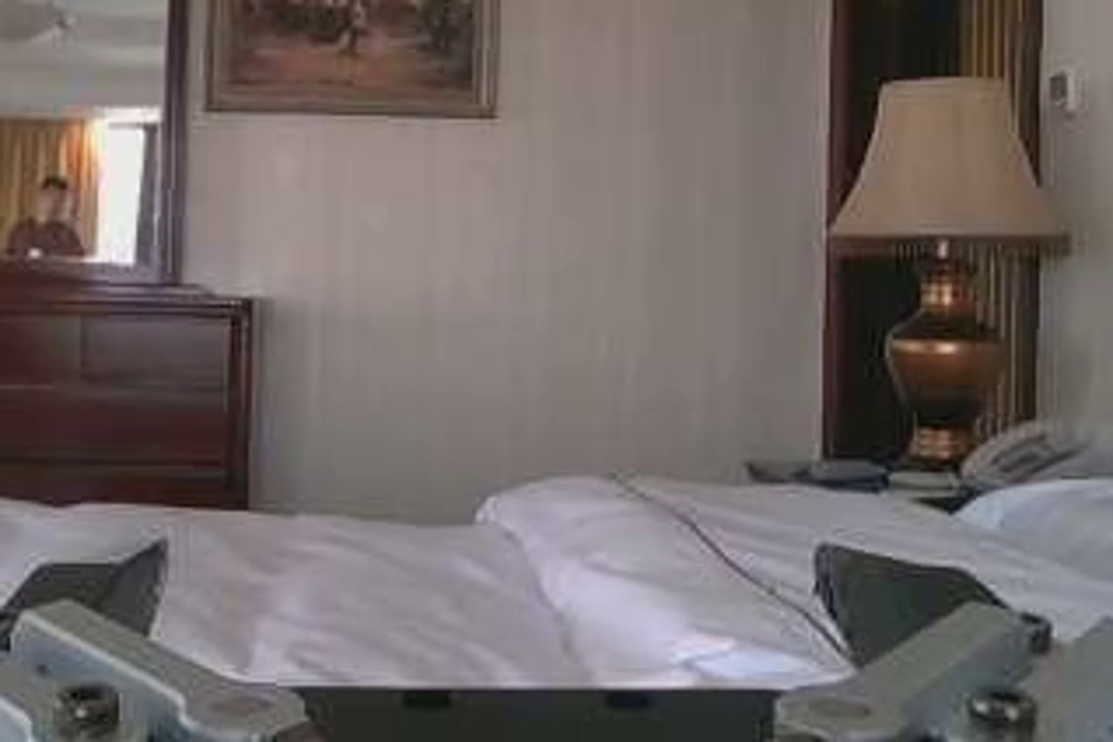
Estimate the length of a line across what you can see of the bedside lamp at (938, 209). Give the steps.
Actual size ≈ 56.3 cm
Opposite edges: (897, 82), (993, 374)
Size in pixels = √((993 - 897)² + (374 - 82)²) = 307 px
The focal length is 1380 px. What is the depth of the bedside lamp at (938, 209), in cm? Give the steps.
Distance from the camera = focal length × actual size / size in pixels = 1380 × 56.3 / 307 = 253.1 cm
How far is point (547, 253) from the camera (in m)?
3.774
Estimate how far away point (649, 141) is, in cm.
380.1
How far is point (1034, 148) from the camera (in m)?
2.661
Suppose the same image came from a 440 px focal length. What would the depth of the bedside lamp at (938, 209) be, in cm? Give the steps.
Distance from the camera = focal length × actual size / size in pixels = 440 × 56.3 / 307 = 80.7 cm
